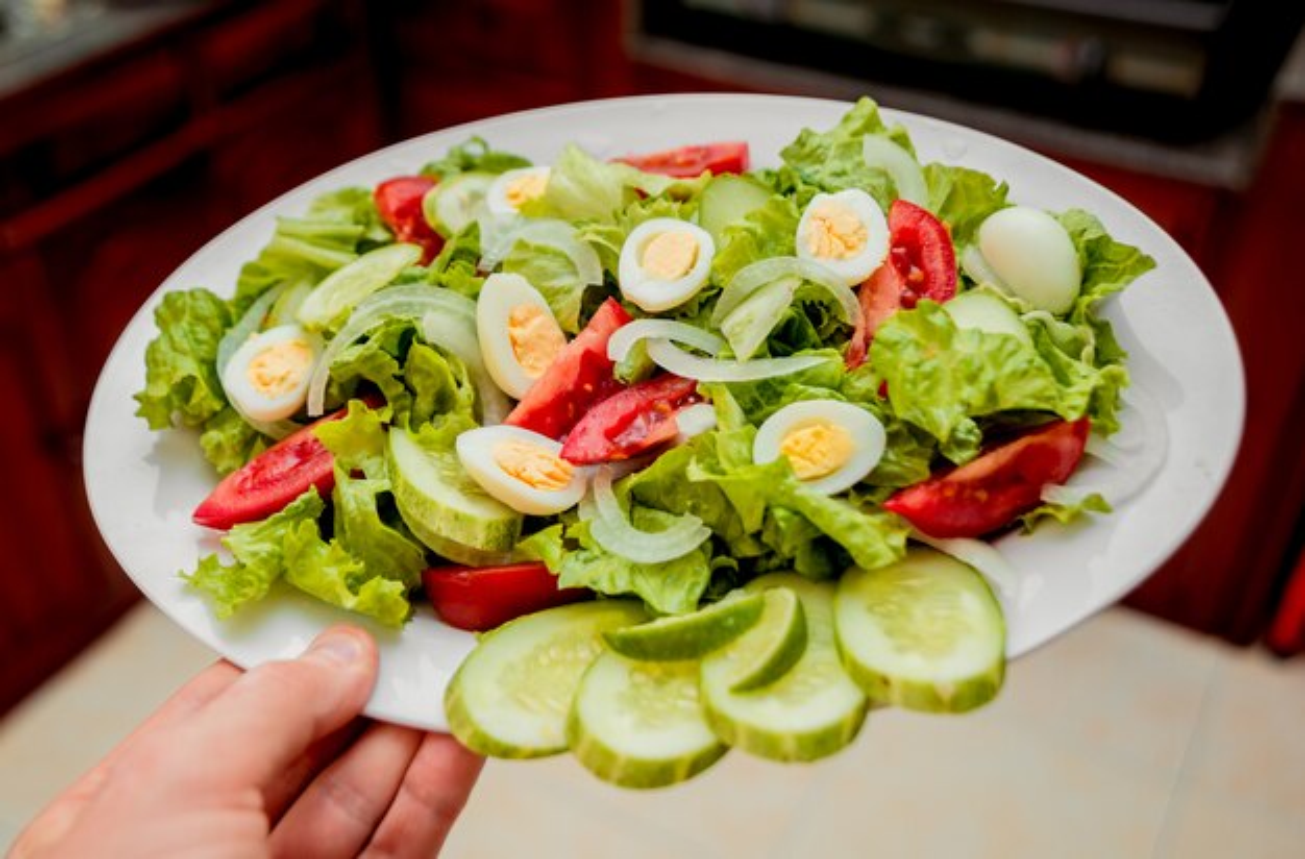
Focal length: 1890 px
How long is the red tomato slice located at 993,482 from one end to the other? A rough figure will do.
It comes to about 5 centimetres.

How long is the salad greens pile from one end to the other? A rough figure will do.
It comes to about 28 centimetres.

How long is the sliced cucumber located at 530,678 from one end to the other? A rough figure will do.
It comes to about 6 centimetres.

